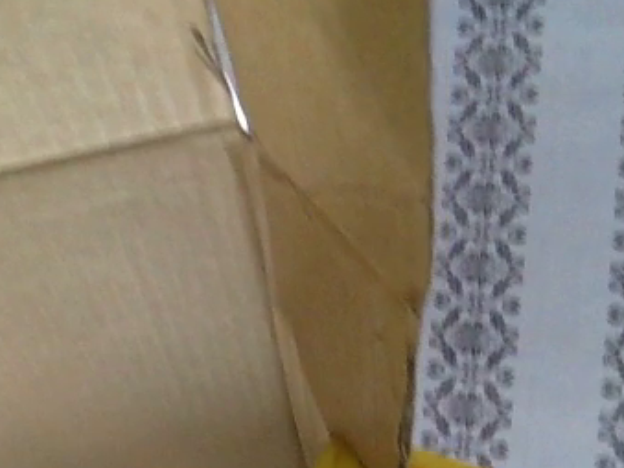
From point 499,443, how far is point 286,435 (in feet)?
1.57

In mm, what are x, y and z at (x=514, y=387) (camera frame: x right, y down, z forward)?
(164, 127, 618)

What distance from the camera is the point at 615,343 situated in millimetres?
611

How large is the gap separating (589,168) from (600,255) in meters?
0.07

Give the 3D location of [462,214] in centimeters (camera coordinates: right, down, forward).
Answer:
(12.6, -1.5, 64.8)

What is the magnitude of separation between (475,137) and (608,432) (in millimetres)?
262

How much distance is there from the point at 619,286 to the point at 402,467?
0.54 m

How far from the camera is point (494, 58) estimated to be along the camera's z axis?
664 mm

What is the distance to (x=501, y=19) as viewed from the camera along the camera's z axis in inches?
26.30

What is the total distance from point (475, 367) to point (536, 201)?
0.15 meters

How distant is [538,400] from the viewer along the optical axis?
0.61 m

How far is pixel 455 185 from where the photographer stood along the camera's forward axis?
653 millimetres

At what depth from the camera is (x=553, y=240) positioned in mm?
632

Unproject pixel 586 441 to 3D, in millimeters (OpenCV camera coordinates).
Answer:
(216, 165, 603)

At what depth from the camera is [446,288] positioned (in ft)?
2.10

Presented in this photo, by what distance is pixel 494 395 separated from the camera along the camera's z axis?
62.0 centimetres

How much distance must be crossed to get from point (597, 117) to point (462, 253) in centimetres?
15.3

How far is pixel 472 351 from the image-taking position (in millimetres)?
629
